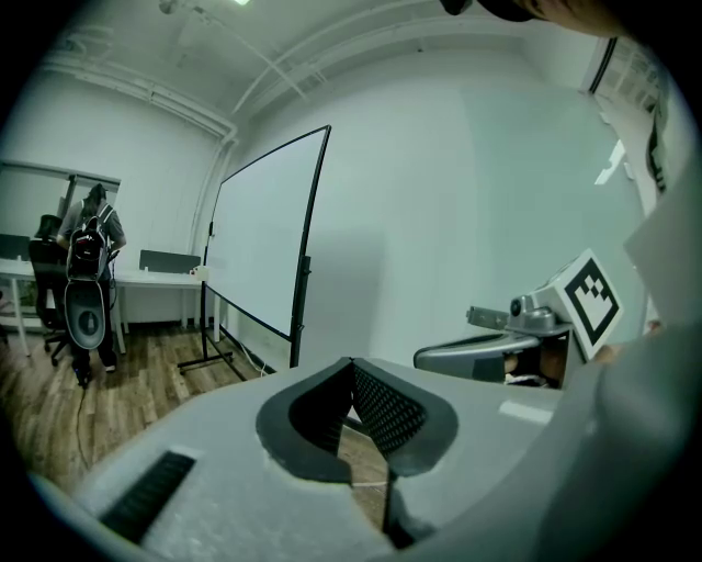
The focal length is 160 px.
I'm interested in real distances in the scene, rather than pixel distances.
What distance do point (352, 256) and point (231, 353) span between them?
1.61m

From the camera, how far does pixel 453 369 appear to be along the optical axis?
110 mm

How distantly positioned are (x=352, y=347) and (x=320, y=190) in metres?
1.16

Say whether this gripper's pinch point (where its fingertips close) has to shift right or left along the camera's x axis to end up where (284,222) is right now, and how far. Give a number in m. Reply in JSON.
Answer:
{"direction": "left", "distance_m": 0.279}

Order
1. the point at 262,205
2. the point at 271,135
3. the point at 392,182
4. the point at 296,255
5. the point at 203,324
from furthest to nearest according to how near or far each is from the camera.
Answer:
the point at 271,135 > the point at 203,324 > the point at 392,182 > the point at 262,205 > the point at 296,255

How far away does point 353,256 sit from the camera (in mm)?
1027

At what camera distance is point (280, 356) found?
1.33 meters

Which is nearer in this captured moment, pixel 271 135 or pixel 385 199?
pixel 385 199

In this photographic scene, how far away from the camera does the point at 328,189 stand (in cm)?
114.7

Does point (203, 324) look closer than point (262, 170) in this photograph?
No

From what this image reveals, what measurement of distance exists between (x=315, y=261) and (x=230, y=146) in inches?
100.07

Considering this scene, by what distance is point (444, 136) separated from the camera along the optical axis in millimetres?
778

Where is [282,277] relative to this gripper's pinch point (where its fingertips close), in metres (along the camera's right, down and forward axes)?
(-0.276, -0.060, 0.504)

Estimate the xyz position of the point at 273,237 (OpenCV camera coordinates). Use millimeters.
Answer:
(-330, -175, 653)

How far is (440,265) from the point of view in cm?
80.0

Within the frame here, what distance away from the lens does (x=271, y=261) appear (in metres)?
0.65

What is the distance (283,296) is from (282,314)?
6.9 centimetres

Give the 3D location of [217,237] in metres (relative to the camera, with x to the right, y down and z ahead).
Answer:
(-0.980, -0.303, 1.001)

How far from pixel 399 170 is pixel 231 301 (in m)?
1.28

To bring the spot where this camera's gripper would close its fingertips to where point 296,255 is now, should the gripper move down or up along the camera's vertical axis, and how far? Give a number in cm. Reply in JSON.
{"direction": "up", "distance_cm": 13.9}

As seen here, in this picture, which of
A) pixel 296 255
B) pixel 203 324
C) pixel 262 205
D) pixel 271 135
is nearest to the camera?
pixel 296 255

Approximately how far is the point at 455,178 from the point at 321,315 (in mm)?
1202

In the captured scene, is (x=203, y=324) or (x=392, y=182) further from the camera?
(x=203, y=324)

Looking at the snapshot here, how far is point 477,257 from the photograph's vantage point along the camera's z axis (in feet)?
2.35

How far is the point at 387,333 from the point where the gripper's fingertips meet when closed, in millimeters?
863

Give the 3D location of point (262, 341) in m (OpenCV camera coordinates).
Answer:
(-0.874, 0.620, 1.457)

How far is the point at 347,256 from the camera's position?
104.8 cm
